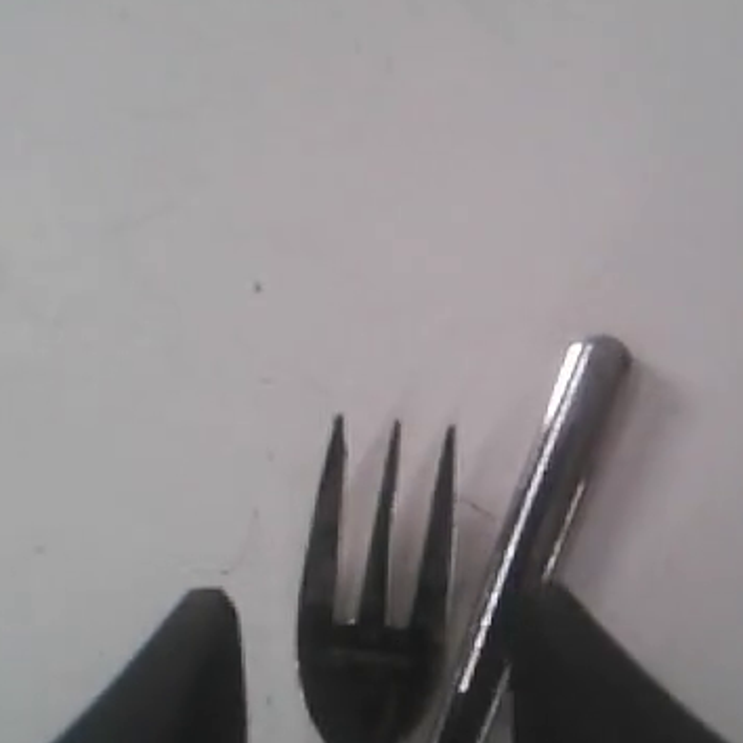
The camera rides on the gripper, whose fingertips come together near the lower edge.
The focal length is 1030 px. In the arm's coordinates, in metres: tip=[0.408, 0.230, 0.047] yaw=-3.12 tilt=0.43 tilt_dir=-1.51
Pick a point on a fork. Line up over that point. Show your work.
Fork: pixel (364, 670)
Going straight down, the gripper lands at: (360, 686)
Gap right in the picture ≈ 0.000 m
Gap up in the picture ≈ 0.002 m
Picture right, in the arm's axes = (cos(yaw), sin(yaw)) = (cos(-3.12), sin(-3.12)) = (-1.000, -0.022)
Picture up, in the arm's axes = (-sin(yaw), cos(yaw)) = (0.022, -1.000)
Move = gap right × picture right + gap up × picture up = 0.000 × (-1.000, -0.022) + 0.002 × (0.022, -1.000) = (0.000, -0.002) m
New position = tip + move = (0.408, 0.230) + (0.000, -0.002) = (0.408, 0.228) m
Distance to move = √(0.000² + (-0.002)²) = 0.002 m
Lined up already (within 0.02 m)? 0.002 < 0.02, so yes
